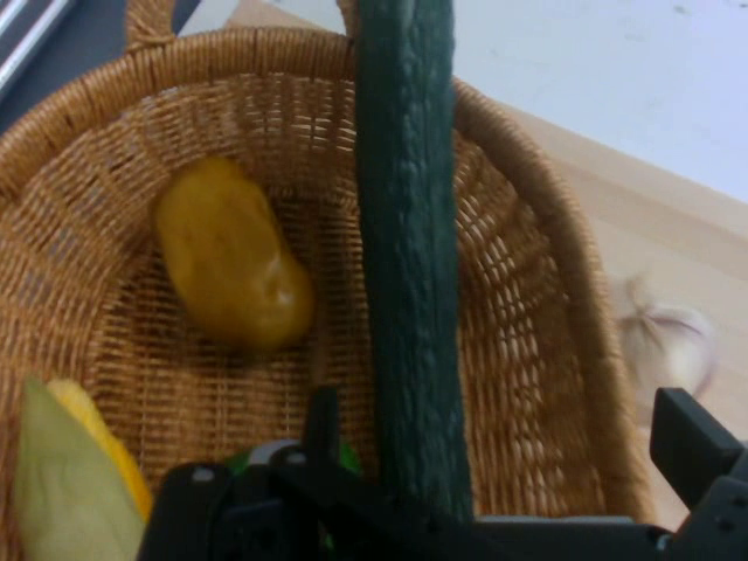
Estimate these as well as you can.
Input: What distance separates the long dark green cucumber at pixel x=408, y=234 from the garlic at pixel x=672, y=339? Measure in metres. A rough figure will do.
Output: about 0.13 metres
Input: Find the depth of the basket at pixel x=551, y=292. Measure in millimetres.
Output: about 291 millimetres
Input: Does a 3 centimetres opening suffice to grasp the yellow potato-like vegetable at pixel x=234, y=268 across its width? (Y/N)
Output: N
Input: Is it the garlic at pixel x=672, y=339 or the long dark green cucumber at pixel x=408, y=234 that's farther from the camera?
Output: the garlic
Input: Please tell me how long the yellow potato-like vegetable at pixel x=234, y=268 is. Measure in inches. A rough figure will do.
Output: about 3 inches
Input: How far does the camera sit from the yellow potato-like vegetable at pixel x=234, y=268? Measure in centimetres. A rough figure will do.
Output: about 28 centimetres
